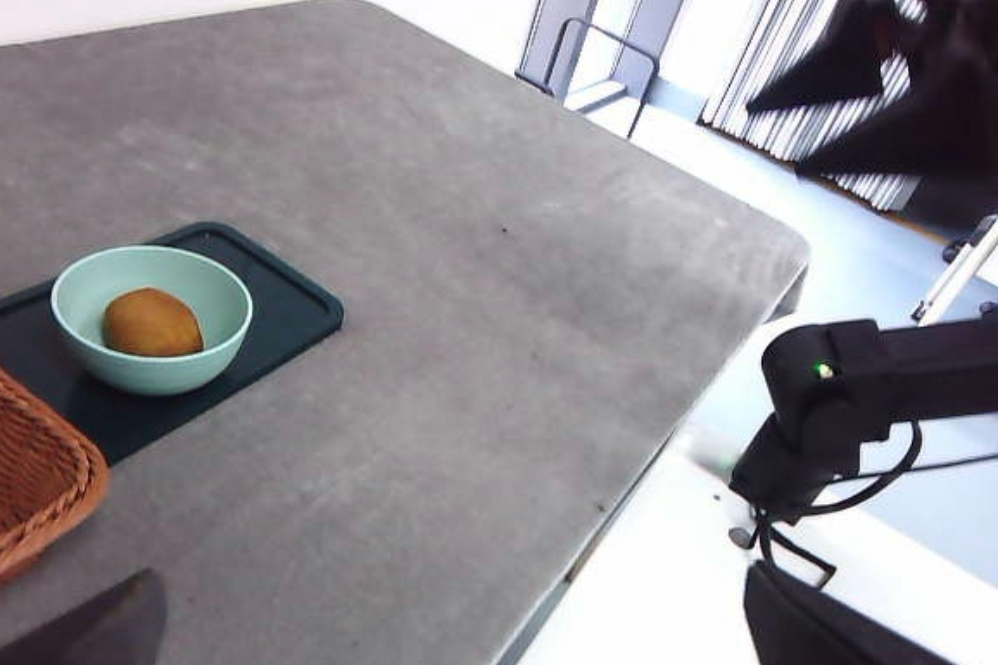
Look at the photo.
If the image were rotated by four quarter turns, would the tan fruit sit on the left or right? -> Left.
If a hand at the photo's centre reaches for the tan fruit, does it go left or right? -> Left.
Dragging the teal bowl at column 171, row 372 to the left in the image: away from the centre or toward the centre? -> Away from the centre.
